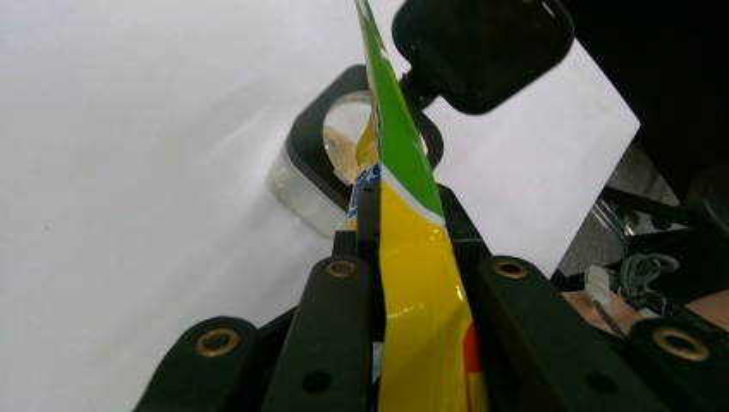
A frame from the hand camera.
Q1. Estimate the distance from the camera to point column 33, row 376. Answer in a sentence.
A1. In camera coordinates, point column 33, row 376 has a depth of 18.9 centimetres.

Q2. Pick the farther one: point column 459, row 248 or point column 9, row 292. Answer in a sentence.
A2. Of point column 459, row 248 and point column 9, row 292, the one farther from the camera is point column 9, row 292.

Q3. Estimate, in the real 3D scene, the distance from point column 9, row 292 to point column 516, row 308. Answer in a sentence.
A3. The actual distance between point column 9, row 292 and point column 516, row 308 is close to 24.8 centimetres.

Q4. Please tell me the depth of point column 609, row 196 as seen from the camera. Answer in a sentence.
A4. The depth at point column 609, row 196 is 133.1 centimetres.

